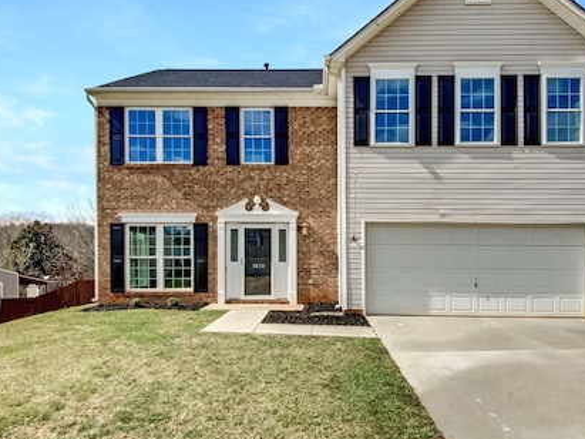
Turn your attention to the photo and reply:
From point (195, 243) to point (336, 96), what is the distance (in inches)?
212

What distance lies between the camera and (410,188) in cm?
1014

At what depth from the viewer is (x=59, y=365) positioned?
642 cm

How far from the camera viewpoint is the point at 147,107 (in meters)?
11.8

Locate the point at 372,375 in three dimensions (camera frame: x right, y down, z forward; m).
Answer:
(1.04, 2.01, 5.79)

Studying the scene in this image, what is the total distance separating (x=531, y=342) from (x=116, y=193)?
10.3m

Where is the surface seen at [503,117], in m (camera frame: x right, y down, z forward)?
(4.89, -2.37, 9.92)

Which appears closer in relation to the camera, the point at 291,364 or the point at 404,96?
the point at 291,364

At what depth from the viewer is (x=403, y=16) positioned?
1000 centimetres

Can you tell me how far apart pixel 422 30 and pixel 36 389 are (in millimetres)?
9957

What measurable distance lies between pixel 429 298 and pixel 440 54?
5.67m

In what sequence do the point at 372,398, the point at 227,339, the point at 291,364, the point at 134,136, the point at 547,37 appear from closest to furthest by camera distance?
the point at 372,398, the point at 291,364, the point at 227,339, the point at 547,37, the point at 134,136

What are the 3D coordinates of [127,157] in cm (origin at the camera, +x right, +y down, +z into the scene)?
(-440, -168, 1187)

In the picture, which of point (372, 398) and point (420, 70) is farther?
point (420, 70)

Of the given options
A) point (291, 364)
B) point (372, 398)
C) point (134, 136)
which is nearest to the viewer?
point (372, 398)

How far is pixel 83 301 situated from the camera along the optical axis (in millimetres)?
14580

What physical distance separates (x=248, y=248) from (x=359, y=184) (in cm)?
352

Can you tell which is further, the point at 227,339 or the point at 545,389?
the point at 227,339

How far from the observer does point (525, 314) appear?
10041mm

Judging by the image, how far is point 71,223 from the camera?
28.2 meters

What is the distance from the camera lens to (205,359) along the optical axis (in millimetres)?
6449

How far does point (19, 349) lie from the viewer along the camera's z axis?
7547 millimetres

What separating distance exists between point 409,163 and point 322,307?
4081 millimetres
